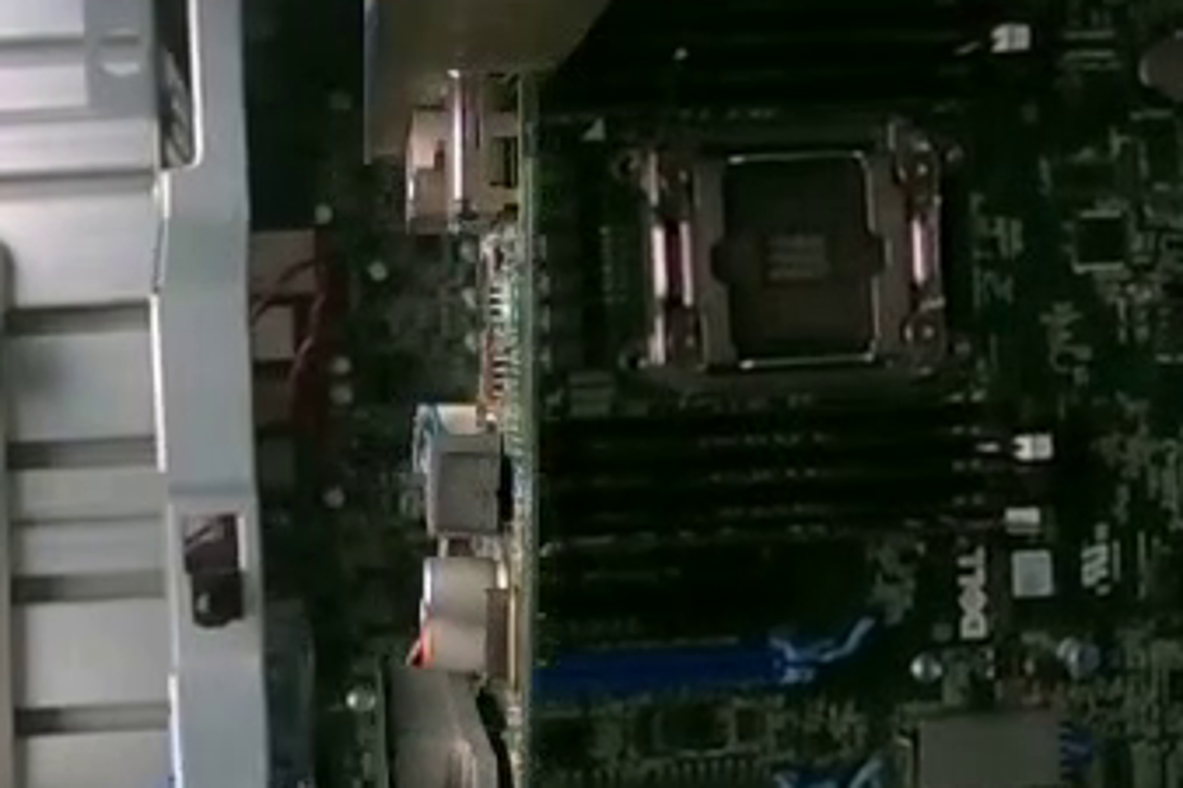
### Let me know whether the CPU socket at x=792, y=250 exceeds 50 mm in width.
yes

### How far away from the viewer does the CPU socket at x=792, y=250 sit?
0.394 m

